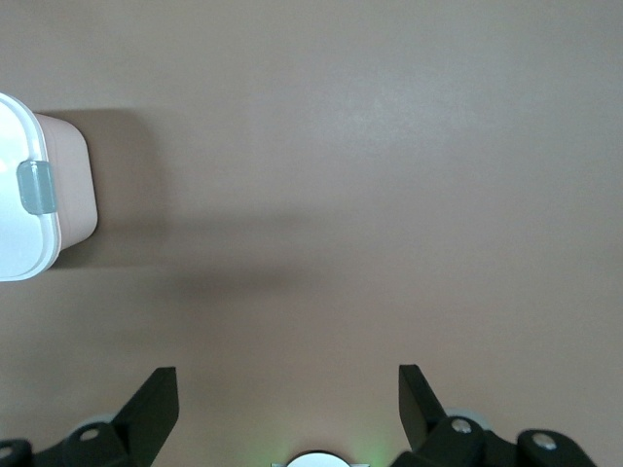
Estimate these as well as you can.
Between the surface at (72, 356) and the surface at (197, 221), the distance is 35 cm.
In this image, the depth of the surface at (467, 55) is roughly 55 cm.
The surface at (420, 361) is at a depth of 66 cm.
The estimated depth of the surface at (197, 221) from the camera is 62 cm.
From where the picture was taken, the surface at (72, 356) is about 68 cm away.
